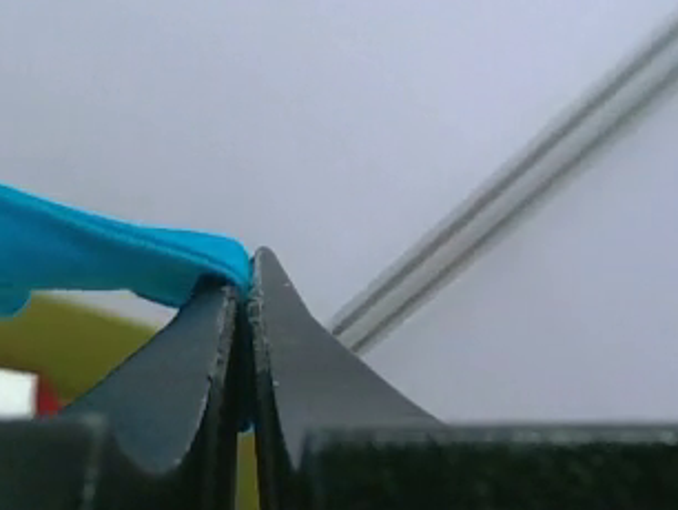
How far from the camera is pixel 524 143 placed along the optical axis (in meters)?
0.65

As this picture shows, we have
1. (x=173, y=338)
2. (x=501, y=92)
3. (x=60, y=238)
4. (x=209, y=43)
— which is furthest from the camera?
(x=501, y=92)

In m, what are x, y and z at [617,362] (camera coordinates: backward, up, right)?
(-0.568, -0.066, 0.173)

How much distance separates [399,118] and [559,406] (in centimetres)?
21.7

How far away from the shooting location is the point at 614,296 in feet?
1.91

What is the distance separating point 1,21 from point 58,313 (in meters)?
0.26

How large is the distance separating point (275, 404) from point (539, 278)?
1.848ft

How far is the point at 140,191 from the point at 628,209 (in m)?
0.33

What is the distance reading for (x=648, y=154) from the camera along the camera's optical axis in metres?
0.59

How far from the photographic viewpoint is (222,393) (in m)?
0.09

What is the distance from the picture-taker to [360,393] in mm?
88

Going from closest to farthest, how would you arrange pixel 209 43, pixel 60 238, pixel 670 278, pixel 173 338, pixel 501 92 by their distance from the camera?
pixel 173 338
pixel 60 238
pixel 209 43
pixel 670 278
pixel 501 92

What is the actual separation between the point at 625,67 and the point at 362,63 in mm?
187

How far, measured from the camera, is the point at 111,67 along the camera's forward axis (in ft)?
1.67

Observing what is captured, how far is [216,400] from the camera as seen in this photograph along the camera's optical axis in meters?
0.09

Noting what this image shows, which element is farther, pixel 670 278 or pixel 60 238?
pixel 670 278

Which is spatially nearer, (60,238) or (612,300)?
(60,238)

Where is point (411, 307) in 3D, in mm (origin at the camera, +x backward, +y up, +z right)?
(-706, -40, 56)

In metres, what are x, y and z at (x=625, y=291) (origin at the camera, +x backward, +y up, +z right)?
(-0.577, -0.022, 0.183)

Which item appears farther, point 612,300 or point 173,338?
point 612,300

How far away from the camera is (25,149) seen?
53.9 cm

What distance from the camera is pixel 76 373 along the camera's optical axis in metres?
0.70

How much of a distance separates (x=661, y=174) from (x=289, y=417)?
551 mm
